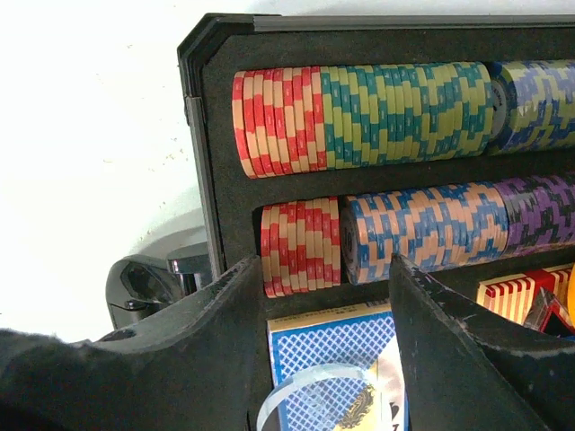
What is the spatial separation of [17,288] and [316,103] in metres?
0.178

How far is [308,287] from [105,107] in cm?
12.4

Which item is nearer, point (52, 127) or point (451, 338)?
point (451, 338)

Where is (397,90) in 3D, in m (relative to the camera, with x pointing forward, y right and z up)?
(0.137, 0.040, 0.045)

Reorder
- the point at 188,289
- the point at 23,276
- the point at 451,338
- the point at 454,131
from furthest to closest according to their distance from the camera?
1. the point at 23,276
2. the point at 188,289
3. the point at 454,131
4. the point at 451,338

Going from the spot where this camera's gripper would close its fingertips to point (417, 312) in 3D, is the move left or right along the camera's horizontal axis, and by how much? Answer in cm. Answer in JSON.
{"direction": "right", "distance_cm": 1.9}

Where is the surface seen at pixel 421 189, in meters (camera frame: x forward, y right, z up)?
(0.162, 0.058, 0.011)

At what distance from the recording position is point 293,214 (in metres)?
0.154

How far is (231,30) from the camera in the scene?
0.444 feet

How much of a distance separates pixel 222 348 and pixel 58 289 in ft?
0.515

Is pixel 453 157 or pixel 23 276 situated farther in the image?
pixel 23 276

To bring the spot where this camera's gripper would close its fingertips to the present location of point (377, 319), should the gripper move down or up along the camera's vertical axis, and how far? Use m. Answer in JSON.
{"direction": "down", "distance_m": 0.029}

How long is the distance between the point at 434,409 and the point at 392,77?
0.110m

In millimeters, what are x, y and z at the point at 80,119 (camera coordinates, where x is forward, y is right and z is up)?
(185, -94, 44)

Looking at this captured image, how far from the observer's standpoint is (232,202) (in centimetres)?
15.4

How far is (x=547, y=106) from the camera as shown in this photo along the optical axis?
143 mm

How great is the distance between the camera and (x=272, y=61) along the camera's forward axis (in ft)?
0.462

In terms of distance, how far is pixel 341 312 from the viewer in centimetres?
17.3

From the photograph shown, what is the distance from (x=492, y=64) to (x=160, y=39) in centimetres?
14.5

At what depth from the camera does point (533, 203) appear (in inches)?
6.27

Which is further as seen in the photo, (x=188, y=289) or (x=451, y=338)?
(x=188, y=289)

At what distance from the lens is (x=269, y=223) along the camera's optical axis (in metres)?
0.153

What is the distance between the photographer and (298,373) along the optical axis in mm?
172

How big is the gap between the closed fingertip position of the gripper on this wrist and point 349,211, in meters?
0.024

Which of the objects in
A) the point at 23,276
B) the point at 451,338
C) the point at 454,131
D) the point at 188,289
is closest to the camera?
the point at 451,338

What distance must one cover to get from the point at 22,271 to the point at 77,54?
0.109 metres

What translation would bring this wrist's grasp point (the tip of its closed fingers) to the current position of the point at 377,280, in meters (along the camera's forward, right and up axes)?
(0.013, 0.024, -0.010)
